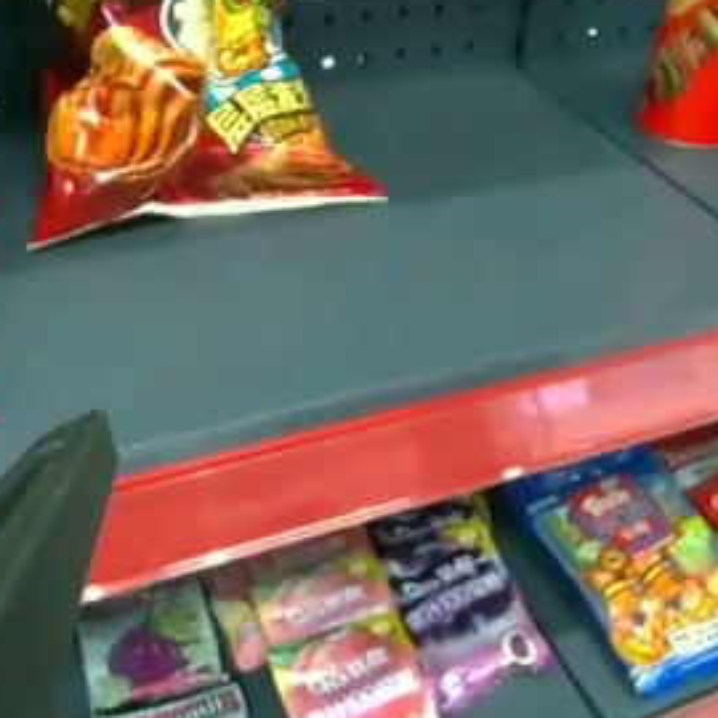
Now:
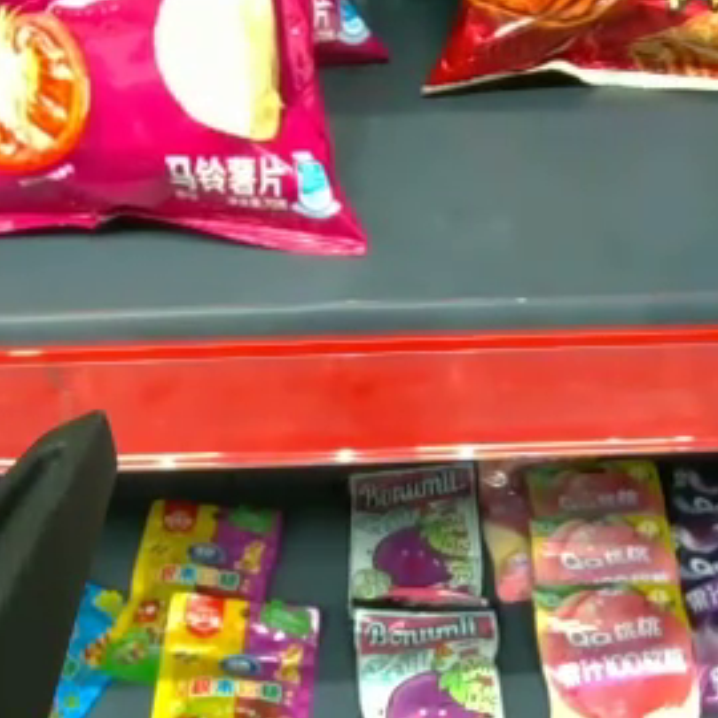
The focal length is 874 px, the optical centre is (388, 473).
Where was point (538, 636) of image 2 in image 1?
[282, 695]
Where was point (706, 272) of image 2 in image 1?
[299, 382]
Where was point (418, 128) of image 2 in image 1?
[29, 285]
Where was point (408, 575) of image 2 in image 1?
[146, 672]
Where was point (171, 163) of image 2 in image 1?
out of view
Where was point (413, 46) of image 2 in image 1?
[12, 201]
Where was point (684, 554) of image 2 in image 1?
[396, 582]
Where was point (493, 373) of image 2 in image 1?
[131, 513]
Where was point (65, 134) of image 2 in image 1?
out of view
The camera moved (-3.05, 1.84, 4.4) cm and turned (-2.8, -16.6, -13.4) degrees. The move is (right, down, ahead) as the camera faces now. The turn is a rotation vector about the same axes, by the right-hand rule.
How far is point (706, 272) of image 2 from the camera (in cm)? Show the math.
Match in image 1: (299, 382)
Lens distortion: small
Corrected for the turn = (299, 382) rotated by (2.8, 16.6, 13.4) degrees = (582, 348)
Shift in x = 582 − 706 = -124 px
Pixels from centre = 582 − 388 = 194 px
Depth = (focal length × move right − pixels from centre × move ahead) ÷ shift = (874 × (-3.05) − 194 × 4.4) ÷ (-124) = (-2665.7 − 853.6) ÷ (-124) = -3519.3 ÷ (-124) = 28.4 cm
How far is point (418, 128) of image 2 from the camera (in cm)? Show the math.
Match in image 1: (29, 285)
Lens distortion: small
Corrected for the turn = (29, 285) rotated by (2.8, 16.6, 13.4) degrees = (350, 208)
Shift in y = 208 − 128 = 80 px
Pixels from centre = 208 − 473 = -265 px
Depth = (focal length × move down − pixels from centre × move ahead) ÷ shift = (874 × 1.84 − (-265) × 4.4) ÷ 80 = (1608.16 − (-1166)) ÷ 80 = 2774.16 ÷ 80 = 34.7 cm
